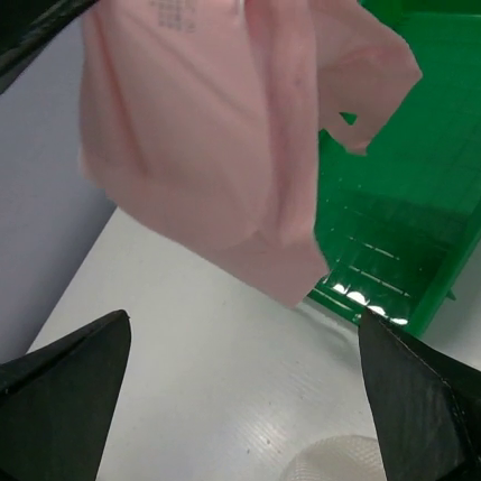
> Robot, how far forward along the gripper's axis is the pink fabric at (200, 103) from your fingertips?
roughly 3.2 inches
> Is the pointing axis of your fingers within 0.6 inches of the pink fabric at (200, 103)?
no
